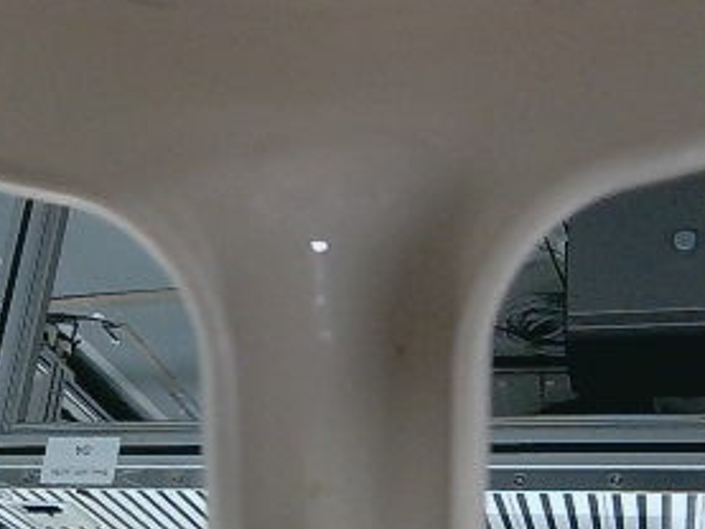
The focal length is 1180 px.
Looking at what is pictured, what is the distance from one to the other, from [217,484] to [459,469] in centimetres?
3.0

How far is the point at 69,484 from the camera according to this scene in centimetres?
109.3

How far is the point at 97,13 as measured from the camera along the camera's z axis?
0.586 feet

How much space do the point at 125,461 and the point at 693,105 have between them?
990mm

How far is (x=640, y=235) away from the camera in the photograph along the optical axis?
1.387 meters

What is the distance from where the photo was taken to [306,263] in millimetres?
142

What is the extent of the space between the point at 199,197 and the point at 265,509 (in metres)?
0.041

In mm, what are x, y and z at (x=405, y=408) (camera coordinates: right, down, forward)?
(6, 17, 137)

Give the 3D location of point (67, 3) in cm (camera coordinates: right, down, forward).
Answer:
(-4.2, -3.8, 17.7)

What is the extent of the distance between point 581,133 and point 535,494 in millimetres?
888

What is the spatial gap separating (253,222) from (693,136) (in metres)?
0.054

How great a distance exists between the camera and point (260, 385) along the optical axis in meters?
0.139

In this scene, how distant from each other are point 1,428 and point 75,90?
1.066 meters

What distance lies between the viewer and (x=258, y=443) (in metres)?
0.139

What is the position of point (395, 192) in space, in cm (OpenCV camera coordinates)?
(0.5, -0.9, 14.6)

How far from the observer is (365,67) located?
0.569 ft

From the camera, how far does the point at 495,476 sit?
3.313ft

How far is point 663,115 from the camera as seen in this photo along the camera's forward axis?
0.499ft
